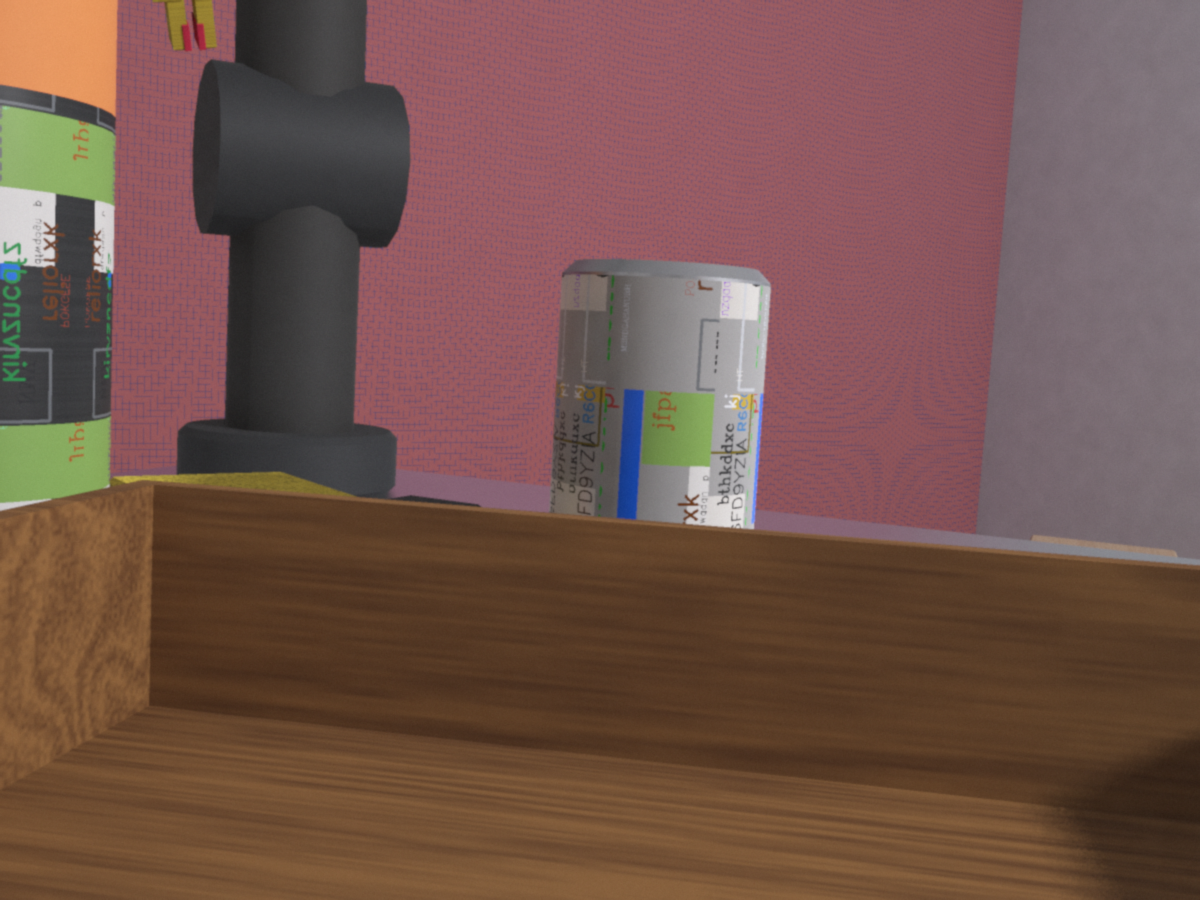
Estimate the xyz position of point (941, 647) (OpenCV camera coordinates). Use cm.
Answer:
(7.5, 4.3, 26.8)

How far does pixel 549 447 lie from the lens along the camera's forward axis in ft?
10.645

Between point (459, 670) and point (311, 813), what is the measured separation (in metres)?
0.055

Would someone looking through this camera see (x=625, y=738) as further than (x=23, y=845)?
Yes

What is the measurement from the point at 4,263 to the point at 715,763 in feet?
0.730

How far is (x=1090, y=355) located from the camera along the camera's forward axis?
150.35 inches

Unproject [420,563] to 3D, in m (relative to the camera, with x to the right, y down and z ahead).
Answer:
(-0.042, 0.027, 0.285)

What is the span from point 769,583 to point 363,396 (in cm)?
274.8

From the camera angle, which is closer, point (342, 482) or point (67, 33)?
point (67, 33)

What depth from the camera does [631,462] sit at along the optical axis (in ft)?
1.179

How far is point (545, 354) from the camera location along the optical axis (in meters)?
3.205

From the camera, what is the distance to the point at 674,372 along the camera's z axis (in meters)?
0.356

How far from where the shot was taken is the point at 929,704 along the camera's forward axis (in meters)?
0.269

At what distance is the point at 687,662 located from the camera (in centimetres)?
27.7

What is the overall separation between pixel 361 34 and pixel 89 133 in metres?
0.360

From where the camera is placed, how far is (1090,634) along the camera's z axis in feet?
0.861

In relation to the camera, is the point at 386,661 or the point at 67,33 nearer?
the point at 386,661

